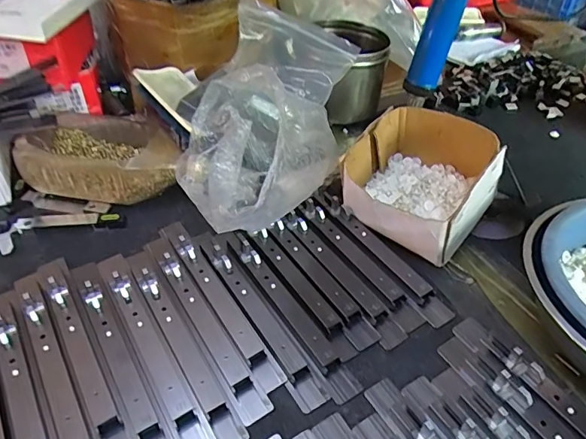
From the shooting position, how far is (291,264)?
44.2 cm

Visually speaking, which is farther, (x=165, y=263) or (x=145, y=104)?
(x=145, y=104)

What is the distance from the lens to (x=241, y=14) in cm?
54.6

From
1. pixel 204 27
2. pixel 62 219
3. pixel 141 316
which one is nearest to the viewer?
pixel 141 316

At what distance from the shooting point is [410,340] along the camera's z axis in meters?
0.394

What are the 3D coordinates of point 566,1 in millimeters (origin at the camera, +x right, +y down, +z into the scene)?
(1356, -1082, 2231)

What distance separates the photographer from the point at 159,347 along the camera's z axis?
370 mm

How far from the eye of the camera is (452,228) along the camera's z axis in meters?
0.411

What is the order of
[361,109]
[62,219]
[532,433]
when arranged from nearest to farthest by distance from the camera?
[532,433] → [62,219] → [361,109]

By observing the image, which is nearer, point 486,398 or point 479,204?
point 486,398

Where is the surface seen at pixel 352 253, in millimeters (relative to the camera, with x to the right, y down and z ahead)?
(61, 35, 457)

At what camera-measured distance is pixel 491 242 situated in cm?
48.3

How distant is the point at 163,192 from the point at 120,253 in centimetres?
8.9

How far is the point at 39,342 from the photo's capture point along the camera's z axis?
0.363m

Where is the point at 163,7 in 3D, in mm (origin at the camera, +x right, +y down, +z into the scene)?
(-152, -249, 527)

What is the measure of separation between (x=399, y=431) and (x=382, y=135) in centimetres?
31.7

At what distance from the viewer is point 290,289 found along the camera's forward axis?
42.3cm

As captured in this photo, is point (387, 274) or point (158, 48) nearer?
point (387, 274)

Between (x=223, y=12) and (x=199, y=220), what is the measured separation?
0.867 ft

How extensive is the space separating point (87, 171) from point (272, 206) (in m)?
0.202

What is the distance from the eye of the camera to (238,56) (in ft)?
1.853

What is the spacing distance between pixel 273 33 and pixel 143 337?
397 millimetres

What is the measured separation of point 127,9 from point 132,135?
0.150 m
